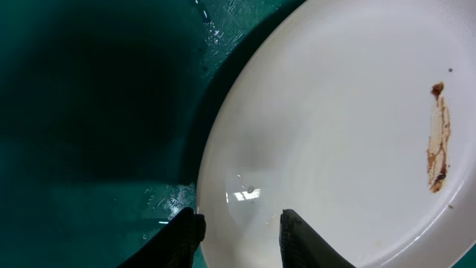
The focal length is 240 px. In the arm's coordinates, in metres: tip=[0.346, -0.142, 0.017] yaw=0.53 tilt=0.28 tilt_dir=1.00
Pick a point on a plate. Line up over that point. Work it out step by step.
Plate: at (341, 144)
Going straight down, the gripper lands at: (228, 198)
Gap right in the image ≈ 0.058 m
Gap up in the image ≈ 0.019 m
Image right, in the arm's axes = (cos(yaw), sin(yaw)) = (cos(0.53), sin(0.53)) = (0.863, 0.506)
Image up, in the arm's axes = (-sin(yaw), cos(yaw)) = (-0.506, 0.863)
Move = gap right × image right + gap up × image up = 0.058 × (0.863, 0.506) + 0.019 × (-0.506, 0.863) = (0.040, 0.046) m
Goal = tip + move = (0.346, -0.142) + (0.040, 0.046) = (0.386, -0.096) m
Distance to move = √(0.040² + 0.046²) = 0.061 m
Lined up before moving (within 0.02 m)? 0.061 ≥ 0.02, so no
